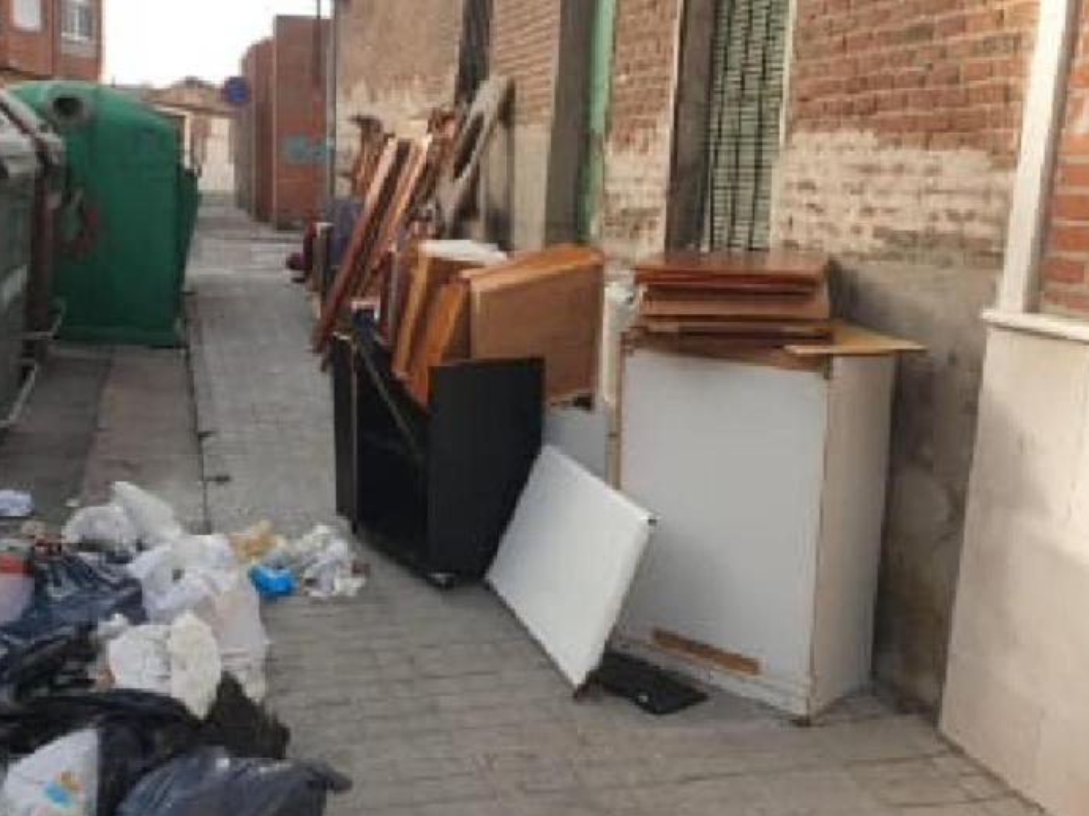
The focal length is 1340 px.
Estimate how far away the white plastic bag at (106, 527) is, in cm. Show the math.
Edges: (61, 530), (140, 544)
Physical size ≈ 31.3 cm
Size in the image = √((140 − 61)² + (544 − 530)²) = 80 px
Distance = focal length × physical size / size in the image = 1340 × 31.3 / 80 = 524.3 cm
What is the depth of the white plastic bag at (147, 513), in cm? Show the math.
Edges: (120, 480), (163, 541)
Physical size ≈ 30.4 cm
Size in the image = √((163 − 120)² + (541 − 480)²) = 75 px
Distance = focal length × physical size / size in the image = 1340 × 30.4 / 75 = 543.1 cm
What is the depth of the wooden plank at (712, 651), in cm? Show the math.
Edges: (650, 635), (760, 670)
Physical size ≈ 38.5 cm
Size in the image = √((760 − 650)² + (670 − 635)²) = 115 px
Distance = focal length × physical size / size in the image = 1340 × 38.5 / 115 = 448.6 cm
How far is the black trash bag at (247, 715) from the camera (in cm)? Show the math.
Edges: (210, 706), (290, 743)
Physical size ≈ 23.6 cm
Size in the image = √((290 − 210)² + (743 − 706)²) = 88 px
Distance = focal length × physical size / size in the image = 1340 × 23.6 / 88 = 359.4 cm
